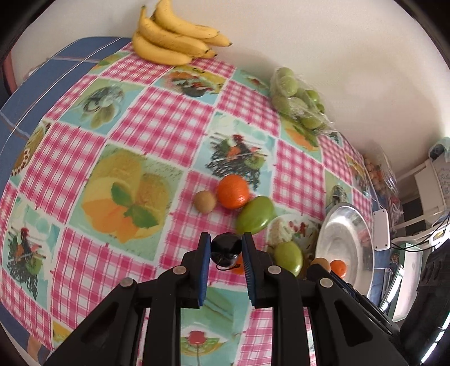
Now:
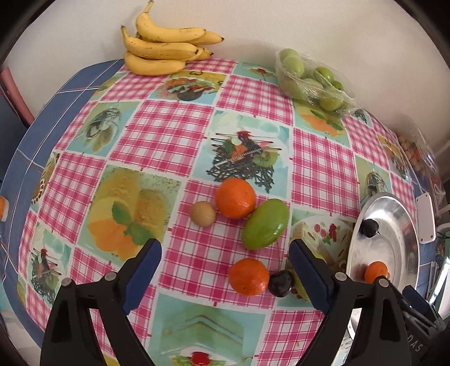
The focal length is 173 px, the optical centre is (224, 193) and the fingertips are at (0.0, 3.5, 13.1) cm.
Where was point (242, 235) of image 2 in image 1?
[233, 223]
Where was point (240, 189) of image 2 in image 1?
[239, 185]
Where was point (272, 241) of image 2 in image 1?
[258, 231]
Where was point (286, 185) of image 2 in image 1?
[269, 186]
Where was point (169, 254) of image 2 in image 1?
[170, 237]
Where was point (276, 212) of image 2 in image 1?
[265, 208]
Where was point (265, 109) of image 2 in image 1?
[257, 119]
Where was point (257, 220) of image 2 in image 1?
[249, 213]
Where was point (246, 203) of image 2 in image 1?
[242, 197]
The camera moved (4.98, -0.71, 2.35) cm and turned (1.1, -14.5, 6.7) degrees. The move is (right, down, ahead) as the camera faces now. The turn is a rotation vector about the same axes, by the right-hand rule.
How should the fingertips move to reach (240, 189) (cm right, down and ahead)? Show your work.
Same point in image 1: (239, 185)
Lens distortion: small
Without the rotation = (239, 185) rotated by (-1.1, 14.5, -6.7) degrees = (284, 184)
Disparity in x = 284 - 240 = 44 px
Pixels from centre = 284 - 224 = 60 px
Depth = (focal length × move right - pixels from centre × move ahead) / disparity = (173 × 4.98 - 60 × 2.35) / 44 = (861.54 - 141) / 44 = 720.54 / 44 = 16.4 cm
Right of the camera = (x - centre x) × depth / focal length = (240 - 224) × 16.4 / 173 = 1.5 cm
Down from the camera = (y - centre y) × depth / focal length = (189 - 193) × 16.4 / 173 = -0.4 cm
Offset = (right, down, depth) - fingertips = (1.5, -0.4, 16.4) - (0.0, 3.5, 13.1) = (1.5, -3.9, 3.3) cm
Would closing now pinch that exact spot? no
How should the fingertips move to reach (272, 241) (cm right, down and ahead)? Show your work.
Same point in image 1: (258, 231)
Lens distortion: small
Without the rotation = (258, 231) rotated by (-1.1, 14.5, -6.7) degrees = (312, 231)
Disparity in x = 312 - 272 = 40 px
Pixels from centre = 312 - 224 = 88 px
Depth = (focal length × move right - pixels from centre × move ahead) / disparity = (173 × 4.98 - 88 × 2.35) / 40 = (861.54 - 206.8) / 40 = 654.74 / 40 = 16.4 cm
Right of the camera ≈ 4.8 cm
Down from the camera ≈ 4.8 cm
Offset = (right, down, depth) - fingertips = (4.8, 4.8, 16.4) - (0.0, 3.5, 13.1) = (4.8, 1.3, 3.3) cm
Would closing now pinch that exact spot? no
